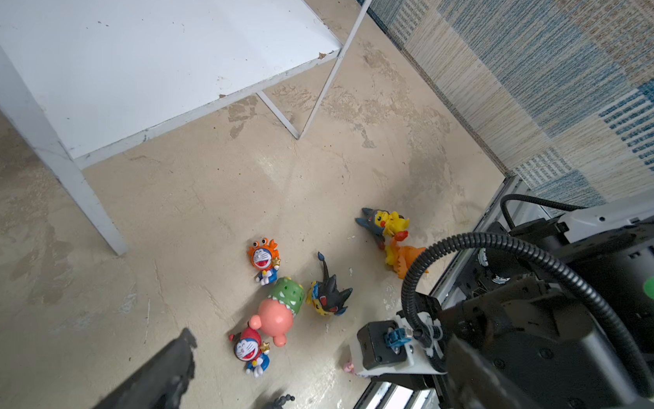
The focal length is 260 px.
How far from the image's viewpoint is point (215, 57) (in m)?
0.23

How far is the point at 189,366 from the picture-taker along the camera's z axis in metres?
0.09

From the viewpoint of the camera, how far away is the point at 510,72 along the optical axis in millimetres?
614

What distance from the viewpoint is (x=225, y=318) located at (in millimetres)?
295

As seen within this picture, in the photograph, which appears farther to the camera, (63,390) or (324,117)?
(324,117)

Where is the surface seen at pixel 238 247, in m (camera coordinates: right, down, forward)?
(-0.114, 0.051, 0.332)

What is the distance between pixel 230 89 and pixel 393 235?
28.4 cm

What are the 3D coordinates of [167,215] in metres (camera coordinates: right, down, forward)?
(-0.194, 0.012, 0.313)

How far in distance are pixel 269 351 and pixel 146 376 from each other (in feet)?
0.83

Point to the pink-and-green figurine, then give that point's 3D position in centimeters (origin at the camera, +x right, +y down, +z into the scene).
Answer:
(281, 312), at (-5.1, 10.9, 28.4)

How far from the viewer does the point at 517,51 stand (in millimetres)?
588

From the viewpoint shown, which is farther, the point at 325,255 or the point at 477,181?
the point at 477,181

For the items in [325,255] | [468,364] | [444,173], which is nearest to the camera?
[468,364]

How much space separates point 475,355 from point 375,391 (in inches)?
12.26

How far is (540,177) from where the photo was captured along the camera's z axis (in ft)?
2.18

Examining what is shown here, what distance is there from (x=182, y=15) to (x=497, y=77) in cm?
68.0

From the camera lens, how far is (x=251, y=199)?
36.6cm

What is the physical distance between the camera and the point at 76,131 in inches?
6.19
